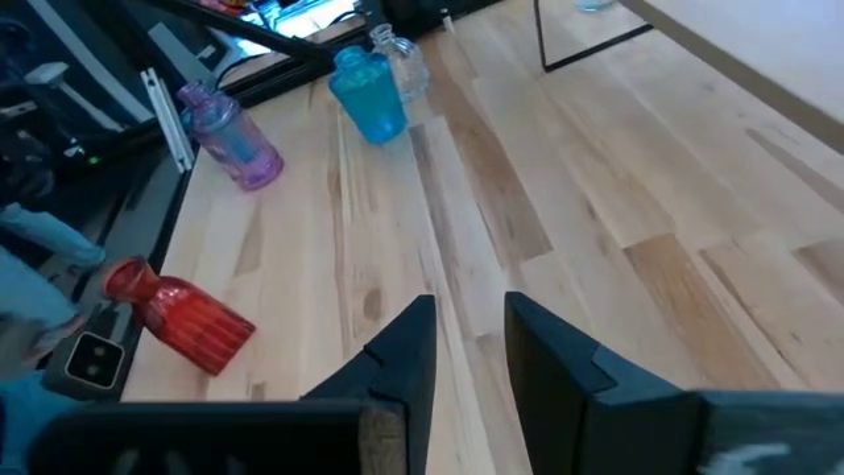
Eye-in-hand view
(1) Which direction should the blue vase at (361, 83) be nudged, left or right, to bring it sideways toward the red vase at (182, 316) in the picture?
Solution: left
(2) If this photo were flipped horizontally, left to right, would the blue vase at (361, 83) be on the right or left side of the red vase at (182, 316)?
Solution: left
